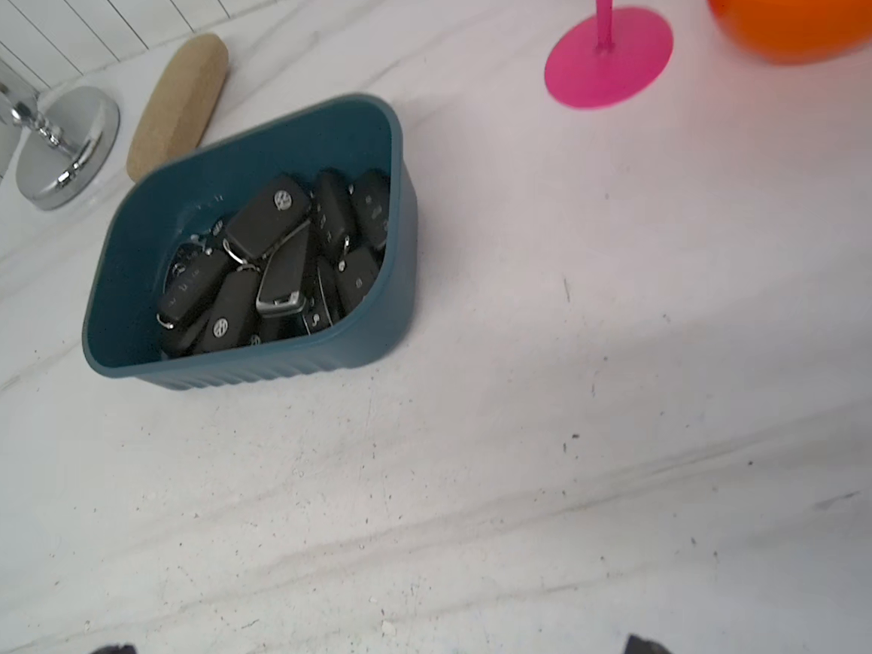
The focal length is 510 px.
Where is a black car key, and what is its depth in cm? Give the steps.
Location: (275, 211)
Opposite edges: (232, 254), (300, 186)
Apparent span = sqrt((300 - 232)^2 + (254 - 186)^2) = 96 px
Physical span ≈ 6.7 cm
Depth = focal length * physical span / apparent span = 510 * 6.7 / 96 = 35.6 cm
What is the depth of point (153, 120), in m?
0.48
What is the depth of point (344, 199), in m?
0.36
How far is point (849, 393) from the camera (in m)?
0.22
